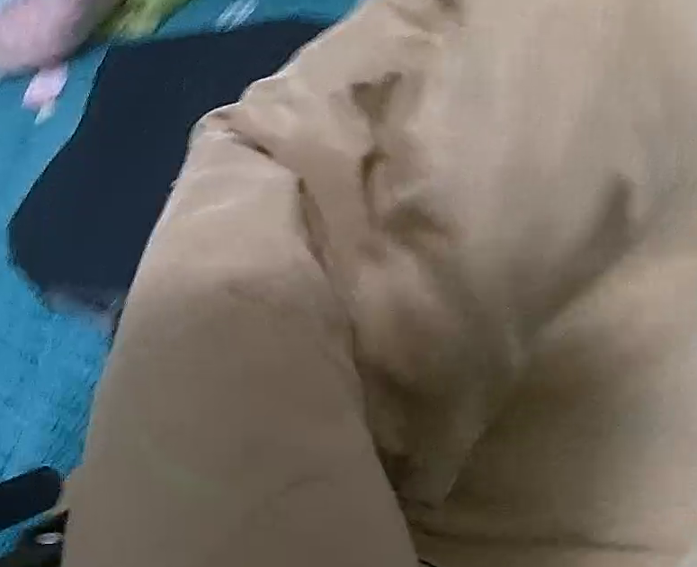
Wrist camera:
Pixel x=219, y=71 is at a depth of 48.8 centimeters.
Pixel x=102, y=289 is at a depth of 39.3 centimeters.
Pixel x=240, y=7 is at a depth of 60.1 centimeters.
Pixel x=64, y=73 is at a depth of 63.9 centimeters.
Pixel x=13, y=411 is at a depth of 36.8 centimeters.
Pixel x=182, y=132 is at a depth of 45.6 centimeters.
